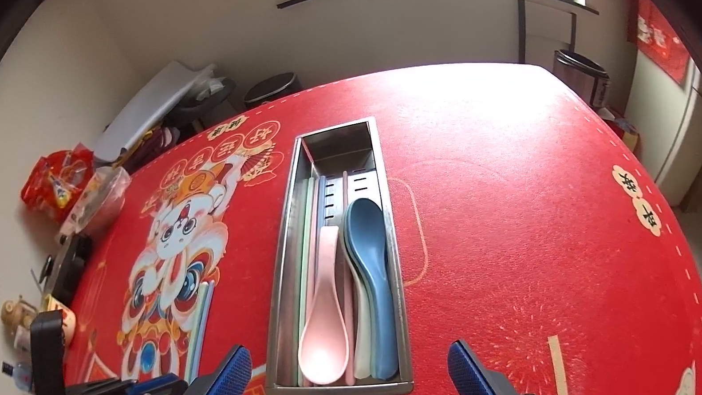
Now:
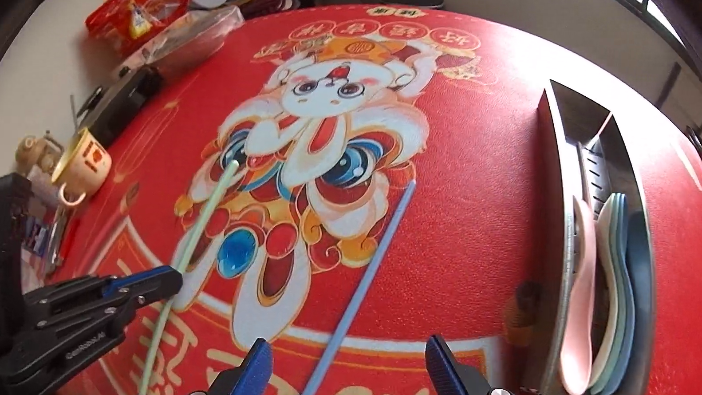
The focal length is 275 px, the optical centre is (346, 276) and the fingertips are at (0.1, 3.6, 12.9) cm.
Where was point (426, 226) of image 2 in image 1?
[225, 305]
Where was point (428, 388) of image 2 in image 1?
out of view
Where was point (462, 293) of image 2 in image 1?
[247, 339]
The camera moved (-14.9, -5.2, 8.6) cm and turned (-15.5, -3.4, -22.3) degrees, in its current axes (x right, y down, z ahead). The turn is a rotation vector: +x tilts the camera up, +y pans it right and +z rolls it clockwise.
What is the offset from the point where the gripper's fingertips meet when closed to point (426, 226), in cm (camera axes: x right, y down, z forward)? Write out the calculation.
In image 1: (225, 305)
Lens distortion: too large to triangulate
Depth: about 17.4 cm
Right of the camera: about 5.3 cm
Down from the camera: about -3.3 cm
Offset = (right, down, depth) - fingertips = (5.3, -3.3, 17.4) - (0.1, 3.6, 12.9) = (5.2, -6.9, 4.5) cm
Between the fingers? no
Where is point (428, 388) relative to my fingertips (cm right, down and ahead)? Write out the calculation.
In image 1: out of view, so can't triangulate
Depth: about 14.5 cm
Right of the camera: about 4.8 cm
Down from the camera: about 6.5 cm
Offset = (right, down, depth) - fingertips = (4.8, 6.5, 14.5) - (0.1, 3.6, 12.9) = (4.7, 2.9, 1.6) cm
Between the fingers? no
